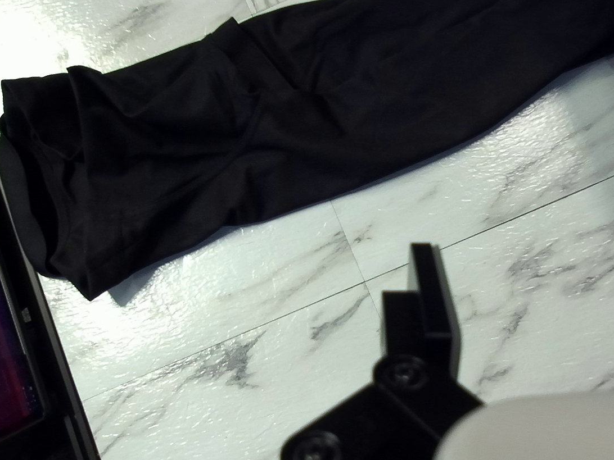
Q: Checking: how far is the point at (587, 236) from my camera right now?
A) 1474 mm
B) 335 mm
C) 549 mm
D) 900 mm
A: C
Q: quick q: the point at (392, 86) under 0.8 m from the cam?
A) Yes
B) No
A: A
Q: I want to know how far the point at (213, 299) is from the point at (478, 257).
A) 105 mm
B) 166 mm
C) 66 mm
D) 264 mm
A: D
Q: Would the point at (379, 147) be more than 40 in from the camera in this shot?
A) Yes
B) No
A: B
